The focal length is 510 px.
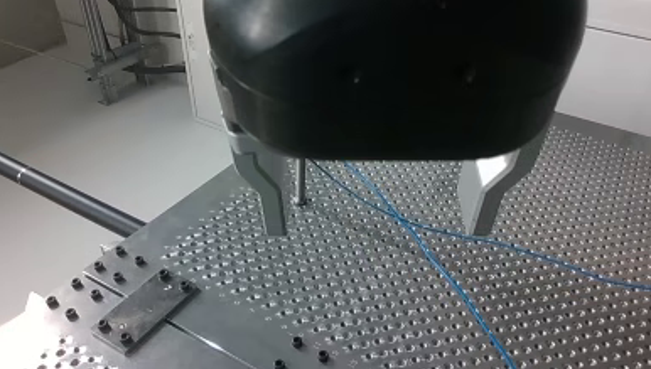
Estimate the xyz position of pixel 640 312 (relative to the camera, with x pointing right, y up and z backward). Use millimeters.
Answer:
(343, -140, -548)

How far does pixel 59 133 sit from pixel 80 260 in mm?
721

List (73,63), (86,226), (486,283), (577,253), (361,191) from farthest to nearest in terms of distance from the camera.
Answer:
(73,63)
(86,226)
(361,191)
(577,253)
(486,283)

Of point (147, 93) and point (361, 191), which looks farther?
point (147, 93)

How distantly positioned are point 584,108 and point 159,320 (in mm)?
1215

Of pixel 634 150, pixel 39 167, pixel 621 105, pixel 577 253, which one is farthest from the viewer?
pixel 39 167

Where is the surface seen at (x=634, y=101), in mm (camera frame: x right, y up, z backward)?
(765, 204, -1257)

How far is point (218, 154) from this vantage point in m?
1.976

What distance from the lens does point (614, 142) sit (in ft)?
2.783

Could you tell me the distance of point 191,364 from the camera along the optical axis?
0.478 metres

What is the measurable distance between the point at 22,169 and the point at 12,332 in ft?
1.102

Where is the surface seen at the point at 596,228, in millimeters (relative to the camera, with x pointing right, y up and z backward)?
(354, -57, -662)

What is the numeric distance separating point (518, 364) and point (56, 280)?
1.390 m

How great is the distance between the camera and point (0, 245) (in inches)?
62.63

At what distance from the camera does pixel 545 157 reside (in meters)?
0.801

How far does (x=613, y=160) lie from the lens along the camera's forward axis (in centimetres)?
79.9

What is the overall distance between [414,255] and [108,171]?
1.541 m

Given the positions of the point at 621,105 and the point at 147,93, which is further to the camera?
the point at 147,93

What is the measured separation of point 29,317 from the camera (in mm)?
517

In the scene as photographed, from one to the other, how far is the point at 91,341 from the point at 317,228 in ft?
0.908

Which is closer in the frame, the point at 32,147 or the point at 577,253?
the point at 577,253

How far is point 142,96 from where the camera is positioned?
91.54 inches

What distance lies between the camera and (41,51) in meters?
2.658
